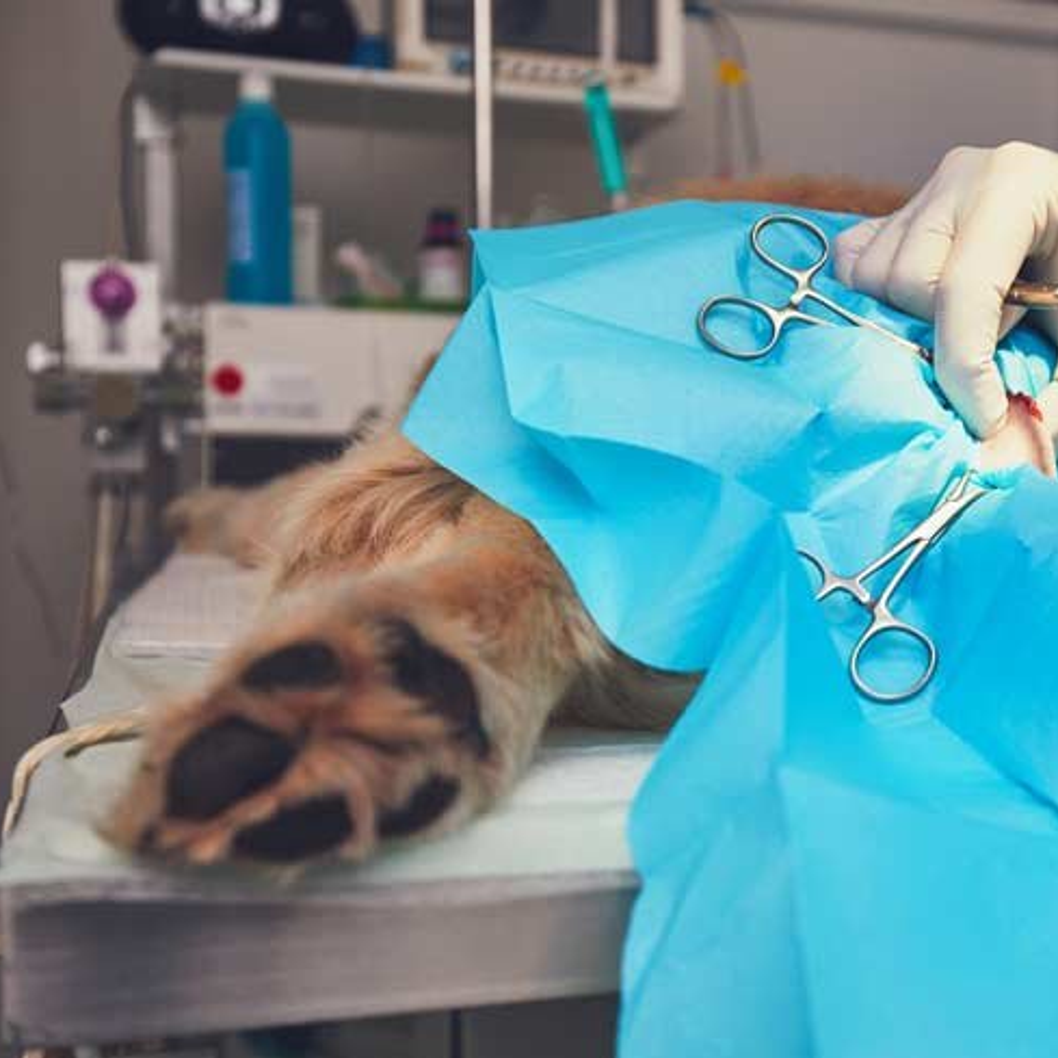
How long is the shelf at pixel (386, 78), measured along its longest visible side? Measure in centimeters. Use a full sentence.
The longest side of the shelf at pixel (386, 78) is approximately 43.5 centimeters.
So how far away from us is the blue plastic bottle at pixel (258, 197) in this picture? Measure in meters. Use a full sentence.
The blue plastic bottle at pixel (258, 197) has a depth from the camera of 1.705 meters.
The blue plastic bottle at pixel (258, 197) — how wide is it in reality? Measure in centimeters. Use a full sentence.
The true width of the blue plastic bottle at pixel (258, 197) is 5.3 centimeters.
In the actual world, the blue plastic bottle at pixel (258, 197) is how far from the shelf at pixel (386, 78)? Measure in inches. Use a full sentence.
A string stretched from the blue plastic bottle at pixel (258, 197) to the shelf at pixel (386, 78) would measure 5.7 inches.
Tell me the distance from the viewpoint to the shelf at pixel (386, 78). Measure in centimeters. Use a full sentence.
The shelf at pixel (386, 78) has a depth from the camera of 170.4 centimeters.
